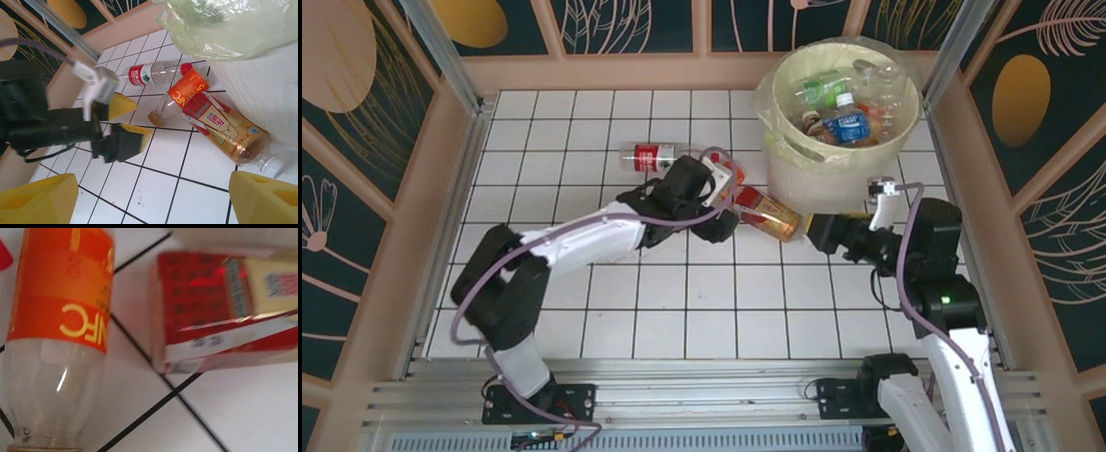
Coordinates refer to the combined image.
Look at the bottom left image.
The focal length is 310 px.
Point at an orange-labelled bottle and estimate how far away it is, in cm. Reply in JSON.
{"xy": [60, 316], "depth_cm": 16.2}
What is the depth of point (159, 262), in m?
0.161
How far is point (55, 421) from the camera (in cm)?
16.2
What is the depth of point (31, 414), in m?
0.162
